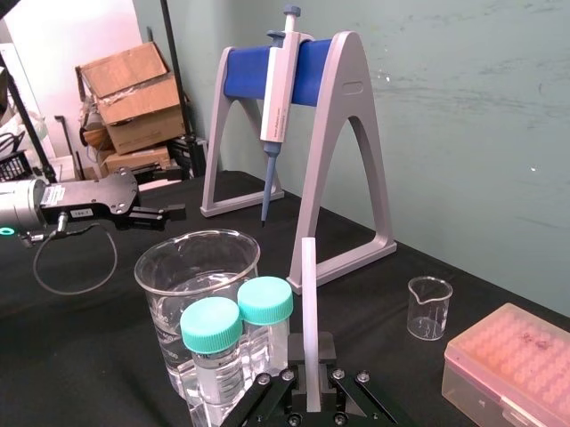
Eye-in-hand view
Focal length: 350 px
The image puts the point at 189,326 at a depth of 190 mm.
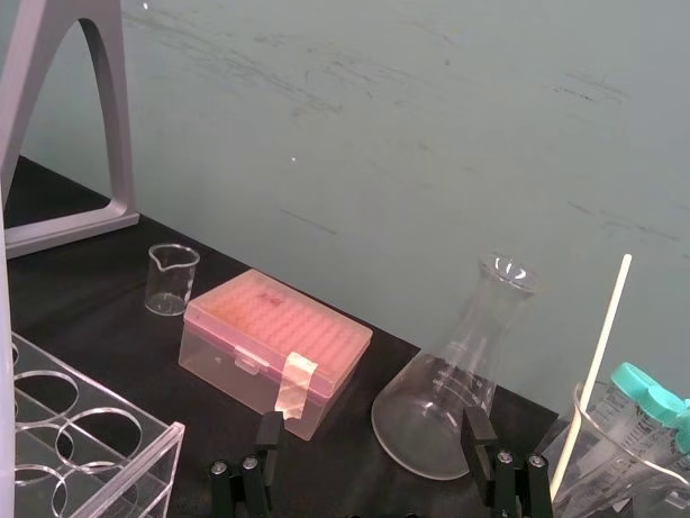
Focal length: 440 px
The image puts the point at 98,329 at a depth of 325 mm.
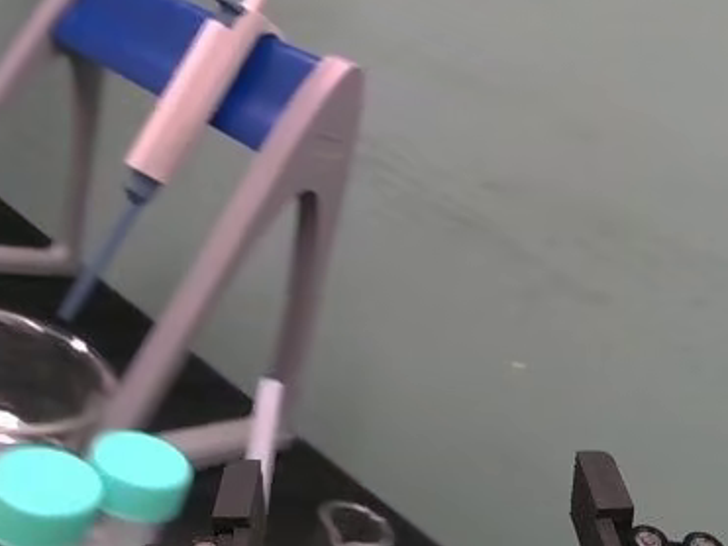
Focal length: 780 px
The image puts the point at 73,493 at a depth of 236 mm.
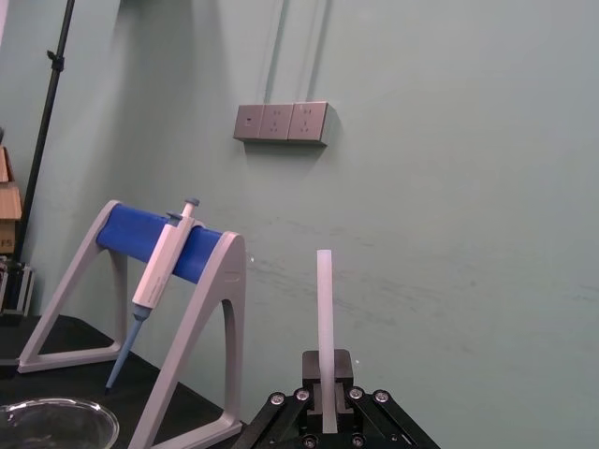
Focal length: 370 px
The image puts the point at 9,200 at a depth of 1511 mm.
